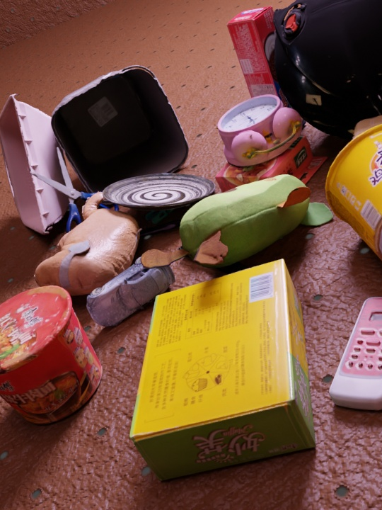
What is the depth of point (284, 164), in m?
0.953
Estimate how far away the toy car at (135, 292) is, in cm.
84.3
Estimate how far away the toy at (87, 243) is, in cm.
96.8
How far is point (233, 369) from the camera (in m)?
0.621
